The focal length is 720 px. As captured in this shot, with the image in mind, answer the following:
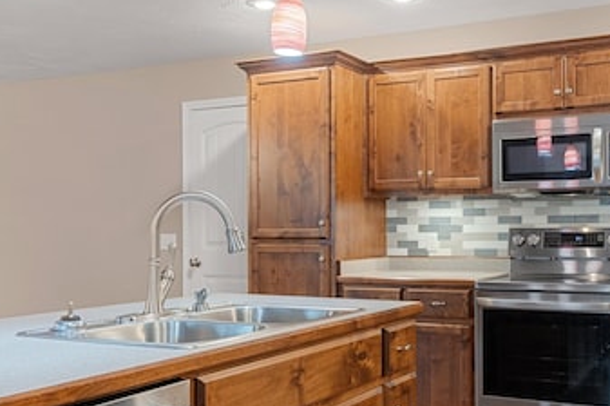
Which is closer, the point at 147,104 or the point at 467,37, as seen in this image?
the point at 467,37

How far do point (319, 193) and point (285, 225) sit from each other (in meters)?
0.30

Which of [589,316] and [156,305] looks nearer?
[156,305]

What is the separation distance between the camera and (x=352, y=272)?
165 inches

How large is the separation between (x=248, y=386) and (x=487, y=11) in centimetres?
315

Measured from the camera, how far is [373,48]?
4.71 metres

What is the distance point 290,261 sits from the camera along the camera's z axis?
421cm

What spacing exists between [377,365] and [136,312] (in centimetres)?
80

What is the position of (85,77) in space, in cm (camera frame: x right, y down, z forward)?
(-171, -99, 610)

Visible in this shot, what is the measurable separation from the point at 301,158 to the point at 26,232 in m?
3.23

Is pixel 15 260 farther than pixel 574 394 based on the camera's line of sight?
Yes

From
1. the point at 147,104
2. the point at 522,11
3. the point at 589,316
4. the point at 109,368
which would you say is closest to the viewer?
the point at 109,368

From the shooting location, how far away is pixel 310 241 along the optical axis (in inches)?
162

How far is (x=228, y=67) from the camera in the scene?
17.6 feet

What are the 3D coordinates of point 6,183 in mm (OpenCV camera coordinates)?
(-2491, -146, 6512)

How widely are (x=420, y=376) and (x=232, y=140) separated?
233 cm

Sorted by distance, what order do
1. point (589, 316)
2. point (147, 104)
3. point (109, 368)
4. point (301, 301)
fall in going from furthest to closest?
point (147, 104) → point (589, 316) → point (301, 301) → point (109, 368)

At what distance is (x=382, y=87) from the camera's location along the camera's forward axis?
430 centimetres

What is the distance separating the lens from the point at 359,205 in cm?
429

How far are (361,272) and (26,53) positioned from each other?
2.96m

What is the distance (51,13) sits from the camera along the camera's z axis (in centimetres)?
451

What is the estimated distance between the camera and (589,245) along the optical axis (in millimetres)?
3787

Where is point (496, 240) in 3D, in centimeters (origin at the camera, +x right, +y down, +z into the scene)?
(115, 22, 421)
